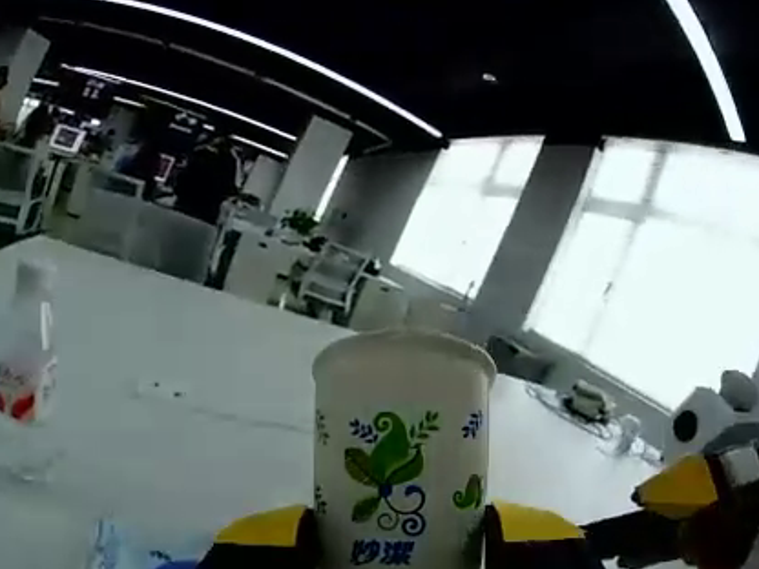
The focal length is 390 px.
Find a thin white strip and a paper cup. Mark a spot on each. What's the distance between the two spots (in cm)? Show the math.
Thin white strip: at (338, 79), depth ≈ 342.6 cm
Paper cup: at (402, 396), depth ≈ 10.3 cm
Offset in the image plane ≈ 287.0 cm
Depth offset = 342.6 - 10.3 = 332.3 cm
Total distance = sqrt(offset in the image plane^2 + depth offset^2) = sqrt(287.0^2 + 332.3^2) = 439.1 cm
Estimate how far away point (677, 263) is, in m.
1.97
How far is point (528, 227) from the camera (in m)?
3.06
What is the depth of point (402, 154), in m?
5.25
